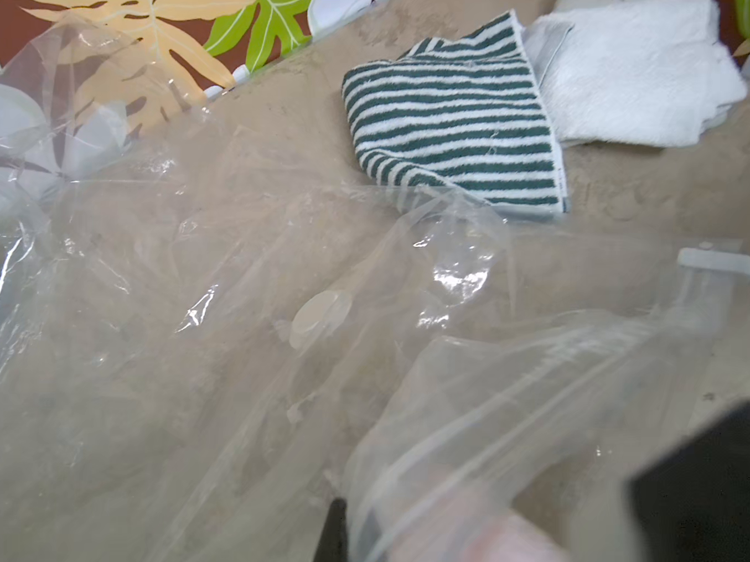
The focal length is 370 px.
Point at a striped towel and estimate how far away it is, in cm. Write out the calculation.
Position in the image: (444, 110)
Edge pixels: (361, 167), (543, 110)
Size in pixels = √((543 − 361)² + (167 − 110)²) = 191 px
True size ≈ 18.3 cm
Distance from the camera = focal length × true size / size in pixels = 370 × 18.3 / 191 = 35.5 cm
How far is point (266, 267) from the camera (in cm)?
36.4
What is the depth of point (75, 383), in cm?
33.5
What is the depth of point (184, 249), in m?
0.385
